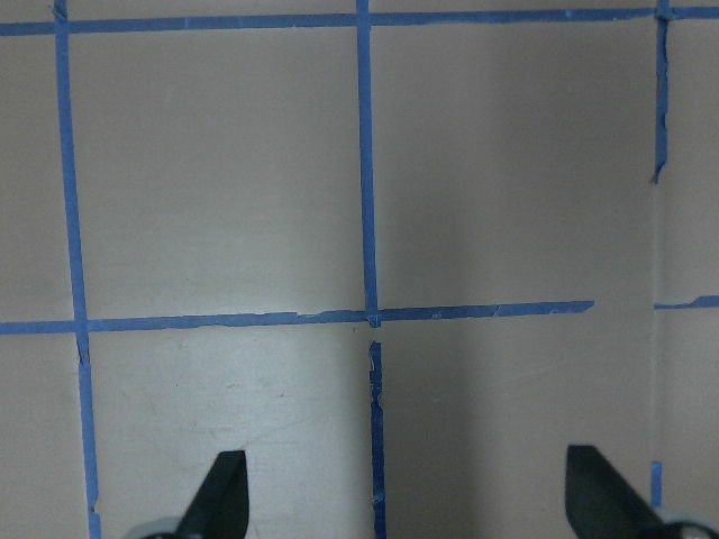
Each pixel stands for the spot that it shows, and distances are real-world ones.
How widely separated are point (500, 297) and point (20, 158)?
40.8cm

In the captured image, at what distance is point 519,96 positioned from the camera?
0.427m

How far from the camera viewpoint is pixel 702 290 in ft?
1.449

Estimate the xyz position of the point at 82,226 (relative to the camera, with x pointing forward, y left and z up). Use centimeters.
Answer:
(42.4, 22.8, 3.7)

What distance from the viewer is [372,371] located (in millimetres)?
438

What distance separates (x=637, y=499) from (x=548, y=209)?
1.142 ft

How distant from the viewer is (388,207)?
1.410 ft

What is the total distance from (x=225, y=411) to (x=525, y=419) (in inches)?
10.01

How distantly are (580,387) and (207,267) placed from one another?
0.330 meters

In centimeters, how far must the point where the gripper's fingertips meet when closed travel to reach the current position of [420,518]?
32.9

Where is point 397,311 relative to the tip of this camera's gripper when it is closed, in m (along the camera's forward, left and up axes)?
(0.275, -0.016, 0.024)

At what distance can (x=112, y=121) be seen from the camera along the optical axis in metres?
0.419

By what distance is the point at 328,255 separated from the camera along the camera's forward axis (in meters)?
0.431

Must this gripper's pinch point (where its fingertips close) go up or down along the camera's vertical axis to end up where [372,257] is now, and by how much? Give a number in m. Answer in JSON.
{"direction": "up", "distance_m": 0.069}

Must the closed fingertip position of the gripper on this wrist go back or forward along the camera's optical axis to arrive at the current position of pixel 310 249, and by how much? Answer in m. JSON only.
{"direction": "forward", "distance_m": 0.270}

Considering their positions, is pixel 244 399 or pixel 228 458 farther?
pixel 244 399

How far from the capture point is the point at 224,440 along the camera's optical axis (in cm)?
43.9

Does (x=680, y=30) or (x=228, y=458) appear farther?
(x=680, y=30)

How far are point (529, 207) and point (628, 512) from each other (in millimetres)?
349

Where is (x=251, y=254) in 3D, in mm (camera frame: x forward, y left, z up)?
(429, 92, 14)

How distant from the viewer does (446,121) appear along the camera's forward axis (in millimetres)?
427

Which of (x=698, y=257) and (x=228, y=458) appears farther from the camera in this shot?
(x=698, y=257)

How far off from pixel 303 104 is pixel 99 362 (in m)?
0.271

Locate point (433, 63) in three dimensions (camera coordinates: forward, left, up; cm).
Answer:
(42.3, -5.7, 16.9)

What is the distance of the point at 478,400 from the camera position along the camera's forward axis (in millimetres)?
443
